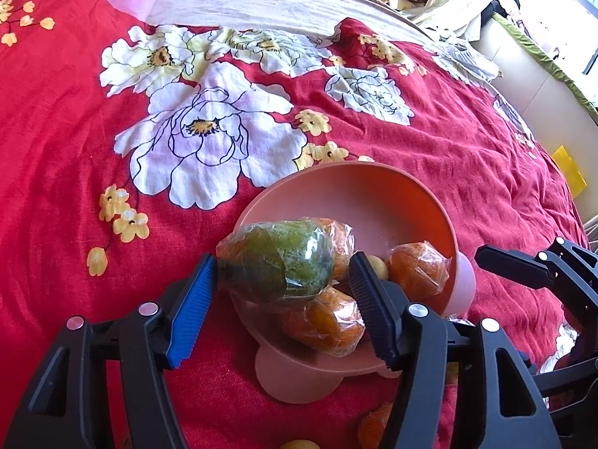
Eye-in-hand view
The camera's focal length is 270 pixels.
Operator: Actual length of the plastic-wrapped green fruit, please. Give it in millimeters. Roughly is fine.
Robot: It comes to about 51 mm.
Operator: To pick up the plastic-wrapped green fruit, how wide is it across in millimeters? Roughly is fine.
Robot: Roughly 35 mm.
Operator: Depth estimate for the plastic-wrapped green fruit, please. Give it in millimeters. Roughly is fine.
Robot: Estimated at 101 mm.
